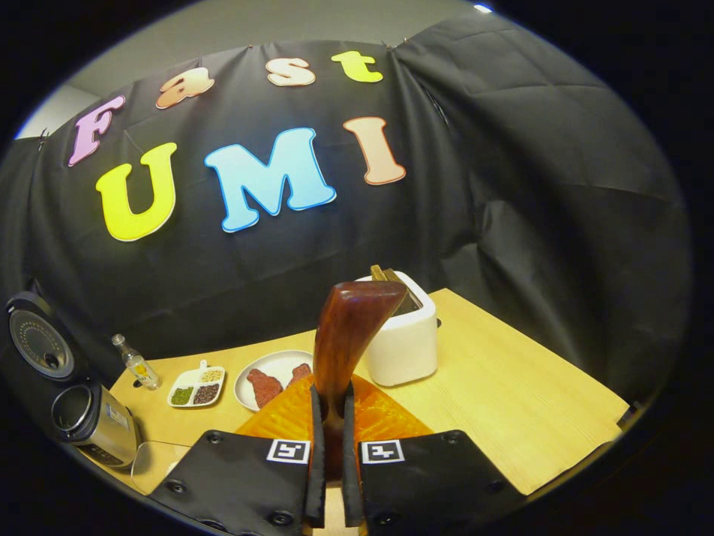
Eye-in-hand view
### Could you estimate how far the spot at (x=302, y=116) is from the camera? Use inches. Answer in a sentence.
From the viewpoint of this photo, the spot at (x=302, y=116) is 26.6 inches away.

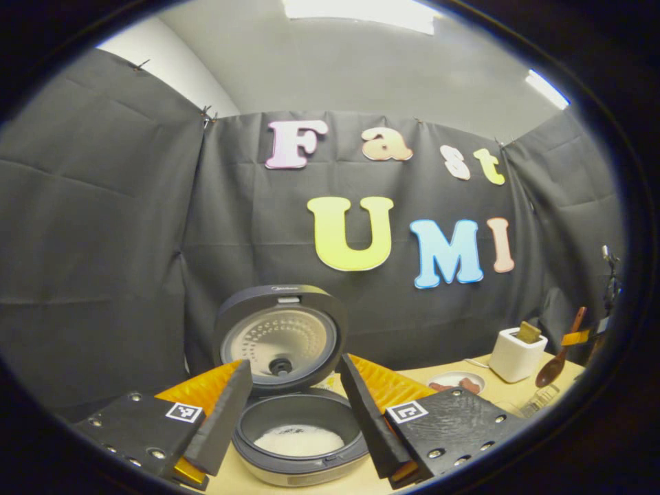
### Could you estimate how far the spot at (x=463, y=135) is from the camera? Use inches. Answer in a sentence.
From the viewpoint of this photo, the spot at (x=463, y=135) is 42.5 inches away.

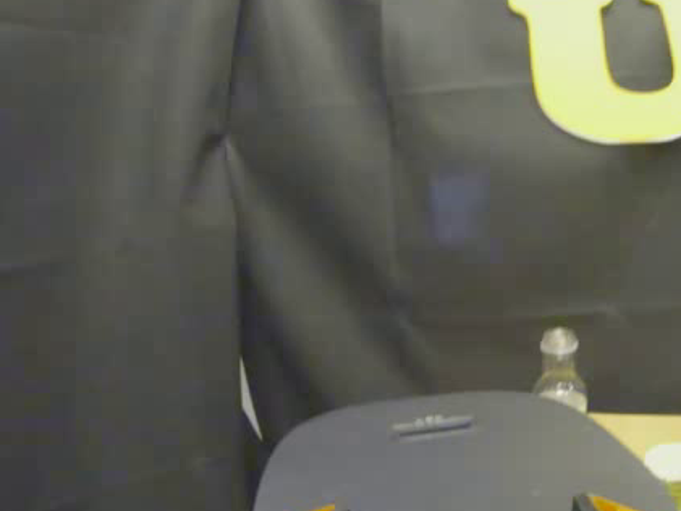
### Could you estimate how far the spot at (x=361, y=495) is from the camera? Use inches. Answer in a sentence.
From the viewpoint of this photo, the spot at (x=361, y=495) is 10.4 inches away.

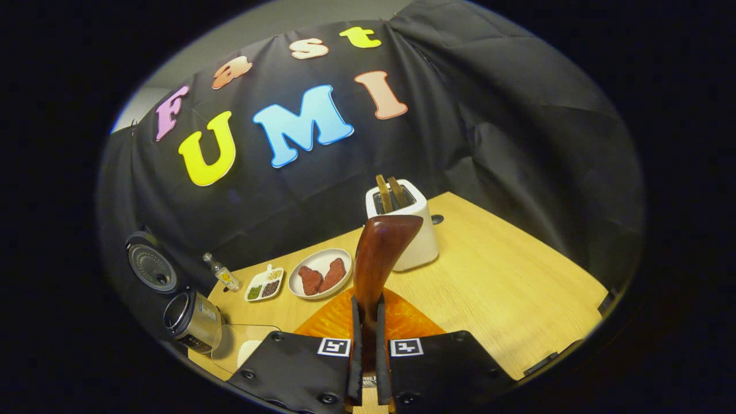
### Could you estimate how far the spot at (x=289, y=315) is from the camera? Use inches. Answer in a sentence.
From the viewpoint of this photo, the spot at (x=289, y=315) is 14.0 inches away.

